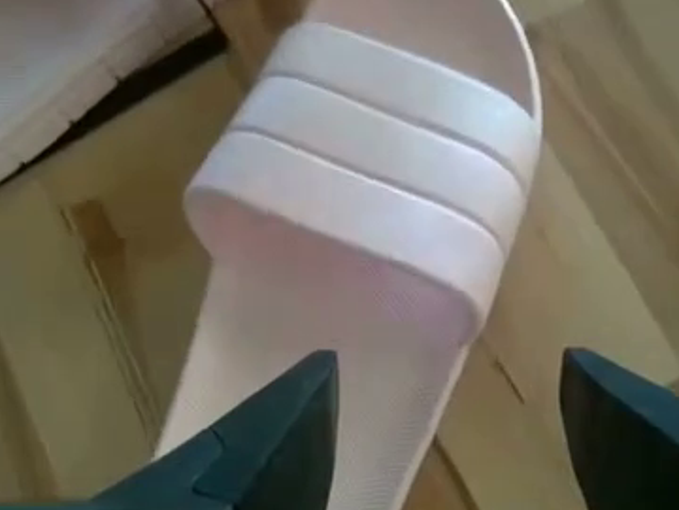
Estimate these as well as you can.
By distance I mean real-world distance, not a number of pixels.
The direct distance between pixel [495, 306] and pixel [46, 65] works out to 18.9 centimeters.
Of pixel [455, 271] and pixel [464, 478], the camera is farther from pixel [464, 478].
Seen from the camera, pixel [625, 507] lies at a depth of 7.8 centimeters.
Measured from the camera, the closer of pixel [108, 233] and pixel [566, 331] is pixel [566, 331].
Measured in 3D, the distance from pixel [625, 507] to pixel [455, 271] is 9.5 centimeters.
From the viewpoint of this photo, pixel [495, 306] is 21.9 centimeters away.
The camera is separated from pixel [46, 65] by 23.9 centimeters.
